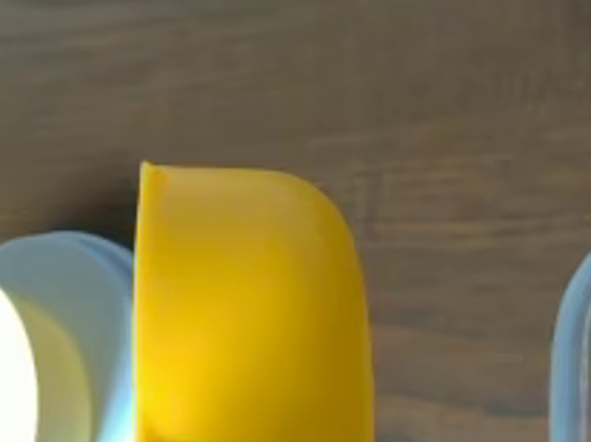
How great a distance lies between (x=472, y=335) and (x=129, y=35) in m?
0.218

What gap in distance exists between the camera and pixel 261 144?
0.394m

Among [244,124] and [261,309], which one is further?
[244,124]

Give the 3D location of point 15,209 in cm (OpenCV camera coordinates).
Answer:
(-14.2, -0.6, 45.4)

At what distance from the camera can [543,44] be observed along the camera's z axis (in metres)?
0.349

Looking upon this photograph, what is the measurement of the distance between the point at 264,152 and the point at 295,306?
0.285 meters

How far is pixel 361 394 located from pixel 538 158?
24.2 cm

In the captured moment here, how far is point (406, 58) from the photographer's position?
0.373 m

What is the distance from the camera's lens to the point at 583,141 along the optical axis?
335mm

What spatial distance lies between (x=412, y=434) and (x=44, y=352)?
13.4cm

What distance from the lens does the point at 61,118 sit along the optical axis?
453 mm

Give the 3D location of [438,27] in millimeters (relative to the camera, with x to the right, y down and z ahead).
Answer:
(51, -73, 370)

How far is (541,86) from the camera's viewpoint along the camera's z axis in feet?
1.135

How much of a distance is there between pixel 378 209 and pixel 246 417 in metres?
0.262

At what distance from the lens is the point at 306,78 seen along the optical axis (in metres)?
0.392

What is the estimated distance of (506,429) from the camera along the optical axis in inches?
12.66

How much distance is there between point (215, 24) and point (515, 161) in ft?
0.498

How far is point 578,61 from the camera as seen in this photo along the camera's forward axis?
343mm

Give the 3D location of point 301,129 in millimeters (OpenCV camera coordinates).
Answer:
(1, -37, 387)
